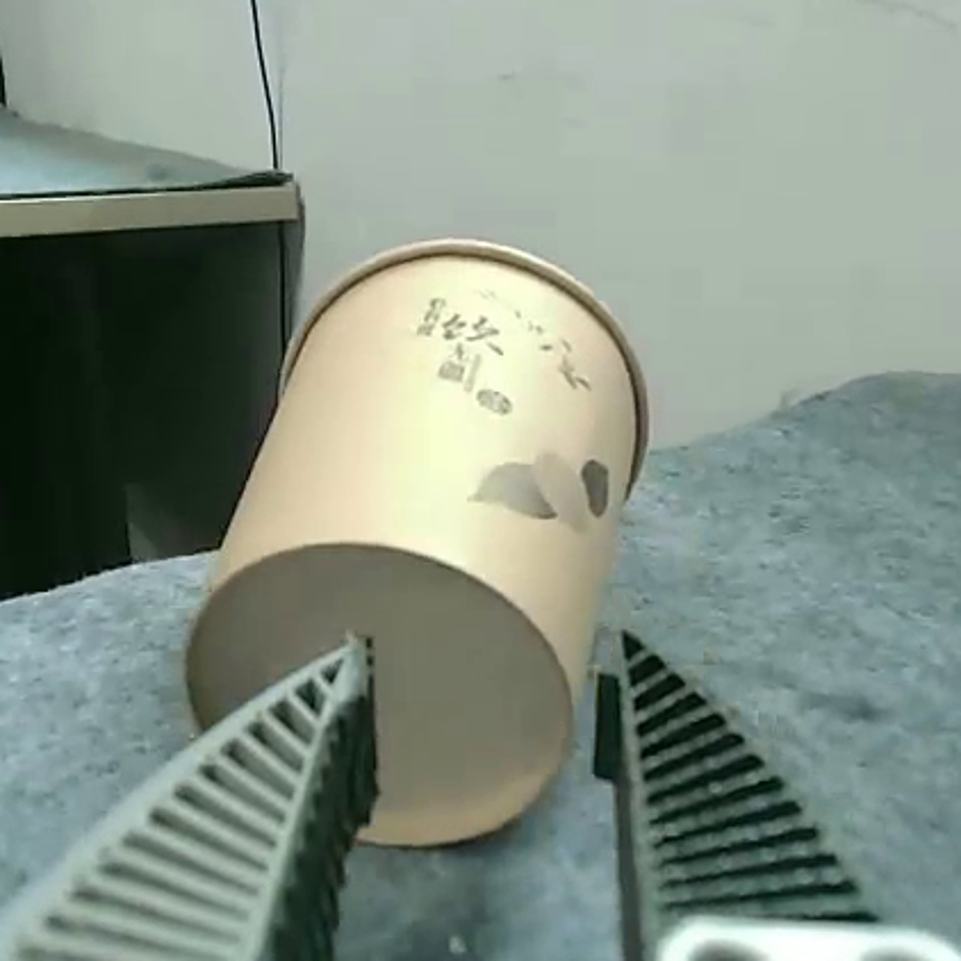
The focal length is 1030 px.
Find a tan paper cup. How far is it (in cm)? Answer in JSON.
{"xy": [447, 465], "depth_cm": 13.4}
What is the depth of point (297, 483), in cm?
13.6
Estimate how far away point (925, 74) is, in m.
0.343
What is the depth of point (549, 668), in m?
0.127
